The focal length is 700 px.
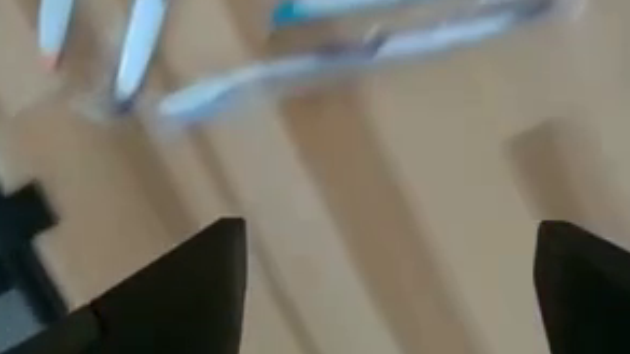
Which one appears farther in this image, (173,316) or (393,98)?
(393,98)

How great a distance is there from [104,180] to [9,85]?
0.06 meters

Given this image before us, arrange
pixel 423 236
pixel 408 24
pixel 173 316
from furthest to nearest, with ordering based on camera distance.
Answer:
pixel 423 236, pixel 408 24, pixel 173 316

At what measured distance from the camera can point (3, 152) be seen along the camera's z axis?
0.34 metres

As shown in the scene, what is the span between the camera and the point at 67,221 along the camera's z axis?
0.35 m

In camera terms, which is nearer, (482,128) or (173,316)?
(173,316)

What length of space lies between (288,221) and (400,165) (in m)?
0.06

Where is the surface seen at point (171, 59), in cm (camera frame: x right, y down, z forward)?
(-6.7, -5.5, 32.8)

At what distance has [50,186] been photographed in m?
0.35

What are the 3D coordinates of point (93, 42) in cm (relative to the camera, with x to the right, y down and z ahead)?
(-10.4, -6.4, 32.8)

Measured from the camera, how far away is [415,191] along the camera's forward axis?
13.24 inches

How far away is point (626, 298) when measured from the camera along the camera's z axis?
0.08m

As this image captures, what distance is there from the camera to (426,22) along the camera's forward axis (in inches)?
12.45

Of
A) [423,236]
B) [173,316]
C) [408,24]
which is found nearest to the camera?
[173,316]

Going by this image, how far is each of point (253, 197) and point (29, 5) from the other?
139mm

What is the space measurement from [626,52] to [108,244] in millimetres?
263

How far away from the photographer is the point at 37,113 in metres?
0.34

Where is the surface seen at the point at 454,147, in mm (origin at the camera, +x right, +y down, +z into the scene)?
(66, -14, 330)

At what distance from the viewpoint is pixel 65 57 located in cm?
33.0

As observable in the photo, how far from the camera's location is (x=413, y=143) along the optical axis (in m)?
0.33

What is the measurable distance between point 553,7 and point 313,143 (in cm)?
12.6

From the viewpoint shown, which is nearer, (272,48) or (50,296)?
(272,48)

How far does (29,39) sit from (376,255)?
0.640 ft
